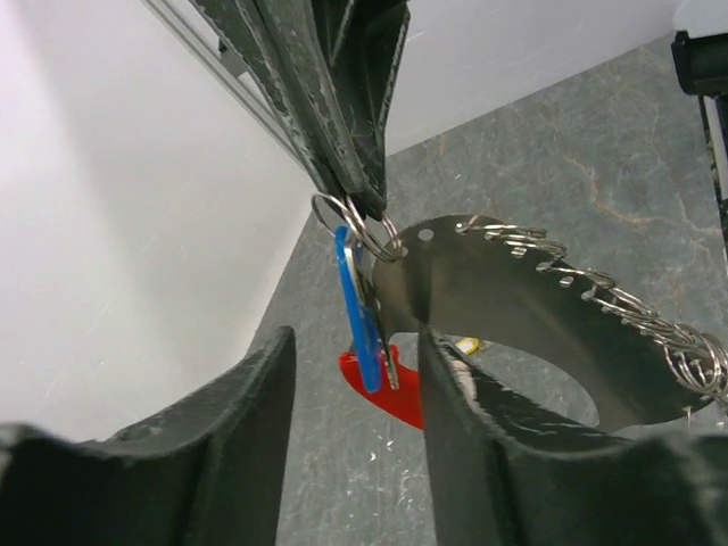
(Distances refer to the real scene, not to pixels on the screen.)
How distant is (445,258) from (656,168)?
51.4 cm

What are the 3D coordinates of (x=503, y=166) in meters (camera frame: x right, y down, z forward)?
(0.206, -0.157, 0.727)

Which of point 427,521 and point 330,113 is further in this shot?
point 427,521

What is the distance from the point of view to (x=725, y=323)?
402mm

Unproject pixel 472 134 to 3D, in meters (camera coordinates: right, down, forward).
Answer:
(0.184, -0.235, 0.835)

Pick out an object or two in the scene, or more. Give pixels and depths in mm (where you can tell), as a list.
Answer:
- wire ring (362, 226)
- blue key (360, 303): 137 mm

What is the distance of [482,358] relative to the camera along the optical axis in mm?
538

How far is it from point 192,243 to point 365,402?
45.1cm

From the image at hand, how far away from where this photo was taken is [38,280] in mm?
676

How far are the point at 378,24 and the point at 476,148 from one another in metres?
0.685

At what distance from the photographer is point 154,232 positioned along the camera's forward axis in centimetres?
81.7

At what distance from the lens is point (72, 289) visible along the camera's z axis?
2.312ft

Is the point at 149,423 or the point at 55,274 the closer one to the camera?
the point at 149,423

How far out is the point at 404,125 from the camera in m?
0.954

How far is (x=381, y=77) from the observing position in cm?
14.9

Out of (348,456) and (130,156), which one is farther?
(130,156)

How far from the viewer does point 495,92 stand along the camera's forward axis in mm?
849

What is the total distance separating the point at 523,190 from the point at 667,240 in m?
0.214
